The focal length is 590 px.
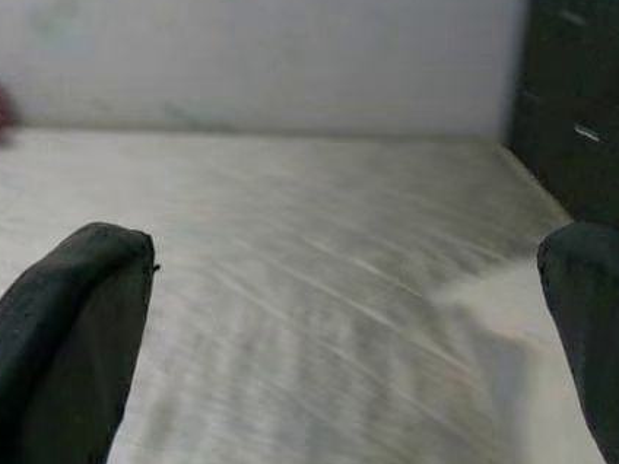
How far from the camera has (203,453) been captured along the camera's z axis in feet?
1.96

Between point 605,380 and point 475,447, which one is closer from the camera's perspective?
point 605,380

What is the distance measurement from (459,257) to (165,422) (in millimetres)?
526

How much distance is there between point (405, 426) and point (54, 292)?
0.62 metres

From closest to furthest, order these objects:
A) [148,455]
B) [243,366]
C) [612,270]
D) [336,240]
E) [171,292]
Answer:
[612,270] < [148,455] < [243,366] < [171,292] < [336,240]

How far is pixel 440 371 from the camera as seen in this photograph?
2.349 ft

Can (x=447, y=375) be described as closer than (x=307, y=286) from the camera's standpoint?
Yes

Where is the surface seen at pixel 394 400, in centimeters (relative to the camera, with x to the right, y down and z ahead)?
(9.6, 18.8, 67.0)

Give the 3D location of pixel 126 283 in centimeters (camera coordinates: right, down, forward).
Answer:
(-2.7, 0.8, 8.7)

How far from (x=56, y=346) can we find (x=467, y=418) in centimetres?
64.9

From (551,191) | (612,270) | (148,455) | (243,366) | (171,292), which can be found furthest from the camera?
(551,191)

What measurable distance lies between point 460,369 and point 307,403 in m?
0.19

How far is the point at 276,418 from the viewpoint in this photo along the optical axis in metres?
0.64

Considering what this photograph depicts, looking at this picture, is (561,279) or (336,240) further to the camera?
(336,240)

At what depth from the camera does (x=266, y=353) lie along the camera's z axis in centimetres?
73.1

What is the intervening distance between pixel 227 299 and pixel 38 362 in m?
0.77

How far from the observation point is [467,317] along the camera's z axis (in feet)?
2.27

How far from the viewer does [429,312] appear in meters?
0.82

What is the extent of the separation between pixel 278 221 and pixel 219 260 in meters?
0.16

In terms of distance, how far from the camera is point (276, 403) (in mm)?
660

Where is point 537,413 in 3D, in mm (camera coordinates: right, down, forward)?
(197, 156, 517)

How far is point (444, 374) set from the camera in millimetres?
711

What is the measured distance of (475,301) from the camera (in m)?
0.70
